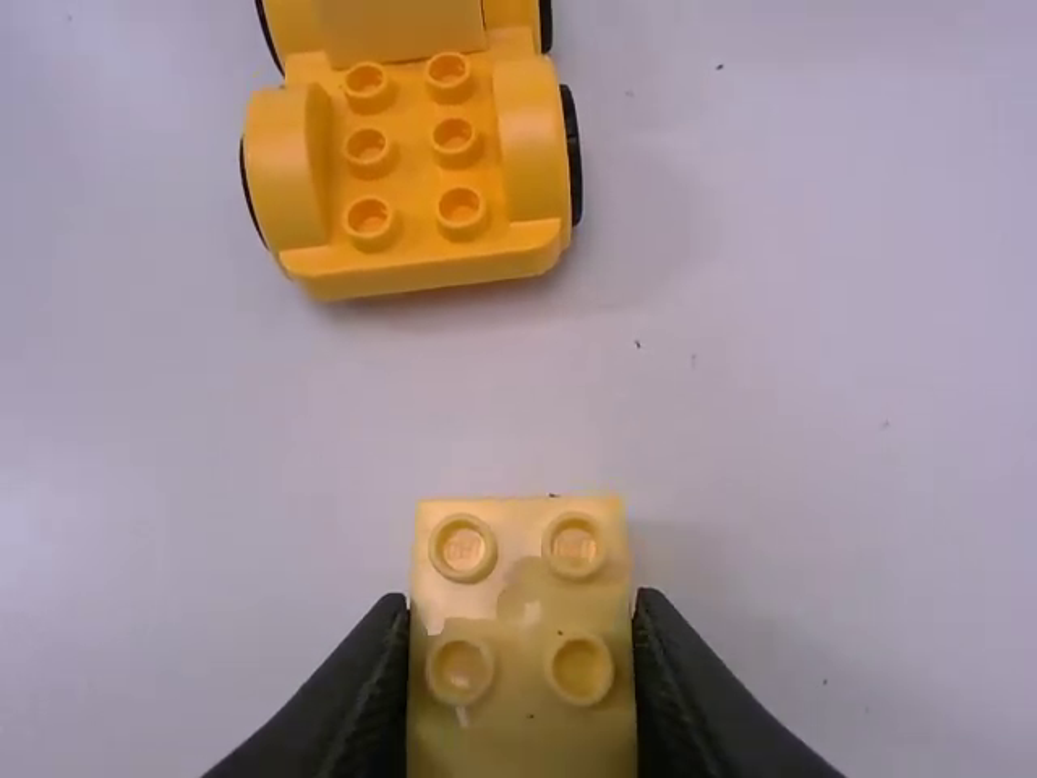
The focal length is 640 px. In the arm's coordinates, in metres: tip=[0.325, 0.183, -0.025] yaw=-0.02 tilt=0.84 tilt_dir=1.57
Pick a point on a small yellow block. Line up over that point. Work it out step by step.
Small yellow block: at (519, 568)
Going straight down, the gripper lands at: (525, 629)
Gap right in the image ≈ -0.001 m
Gap up in the image ≈ 0.008 m
Image right, in the arm's axes = (cos(yaw), sin(yaw)) = (cos(-0.02), sin(-0.02)) = (1.000, -0.020)
Image up, in the arm's axes = (-sin(yaw), cos(yaw)) = (0.020, 1.000)
Move = gap right · image right + gap up · image up = -0.001 · (1.000, -0.020) + 0.008 · (0.020, 1.000) = (-0.001, 0.008) m
Goal = tip + move = (0.325, 0.183) + (-0.001, 0.008) = (0.324, 0.191) m
Distance to move = √((-0.001)² + 0.008²) = 0.008 m
Lined up before the move (within 0.02 m)? 0.008 < 0.02, so yes
